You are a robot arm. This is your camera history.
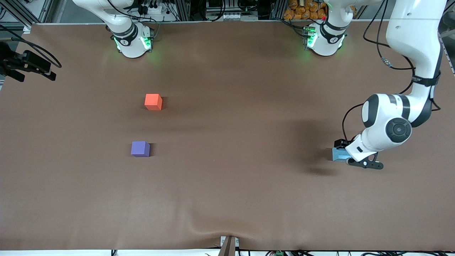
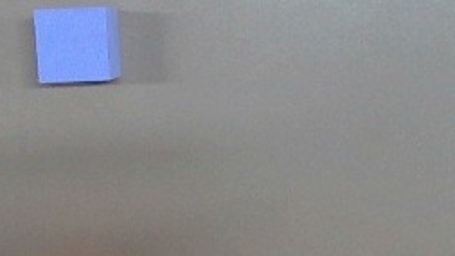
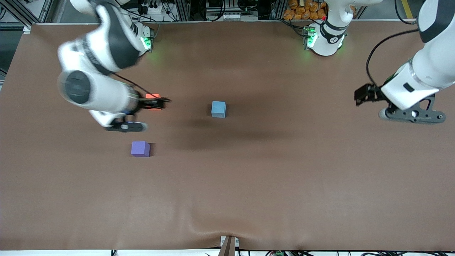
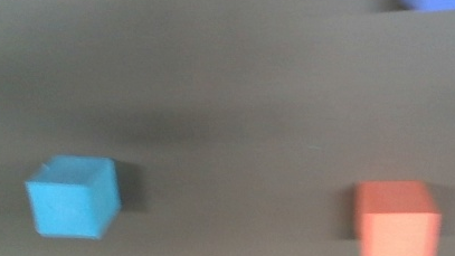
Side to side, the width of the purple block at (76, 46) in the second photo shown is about 7 centimetres.
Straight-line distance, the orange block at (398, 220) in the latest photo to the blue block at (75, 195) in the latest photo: 30 centimetres.
